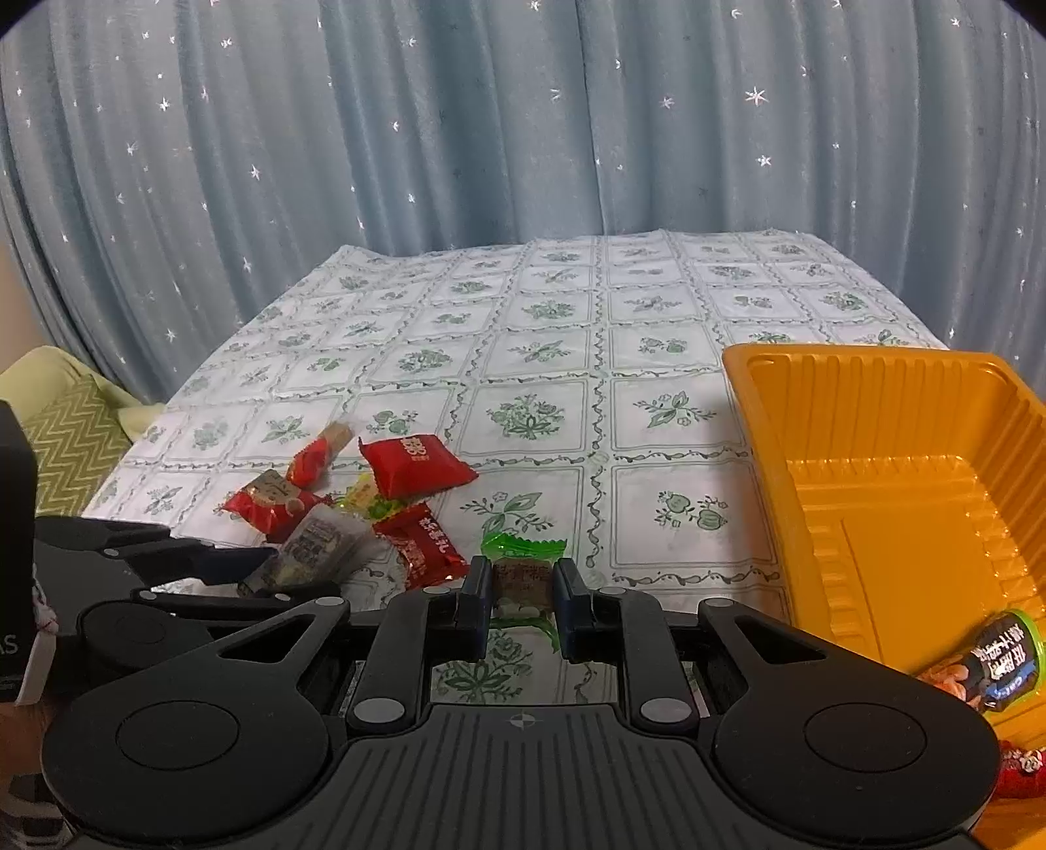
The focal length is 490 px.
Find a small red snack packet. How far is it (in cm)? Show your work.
Position in the image: (412, 467)
Opposite edges: (416, 434), (421, 497)
Size in pixels = sqrt((421 - 416)^2 + (497 - 434)^2) = 63 px
Actual size: about 3.9 cm
Distance from the camera = focal length * actual size / size in pixels = 490 * 3.9 / 63 = 30.3 cm
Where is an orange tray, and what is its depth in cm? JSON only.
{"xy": [902, 464], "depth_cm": 23.9}
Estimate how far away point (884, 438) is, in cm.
24.1
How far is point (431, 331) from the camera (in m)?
0.473
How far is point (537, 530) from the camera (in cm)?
25.9
